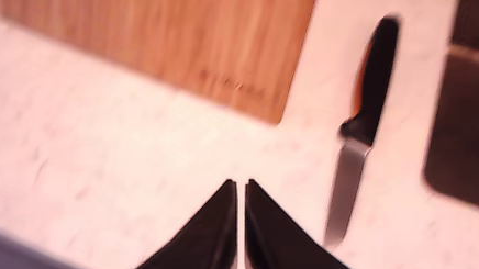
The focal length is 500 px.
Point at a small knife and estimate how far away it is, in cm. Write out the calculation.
Position in the image: (359, 143)
Edge pixels: (340, 126), (375, 137)
Apparent size = sqrt((375 - 340)^2 + (137 - 126)^2) = 37 px
True size ≈ 2.4 cm
Depth = focal length * true size / apparent size = 500 * 2.4 / 37 = 32.4 cm
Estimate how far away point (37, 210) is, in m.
0.309
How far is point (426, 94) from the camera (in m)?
0.380
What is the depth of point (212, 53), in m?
0.346
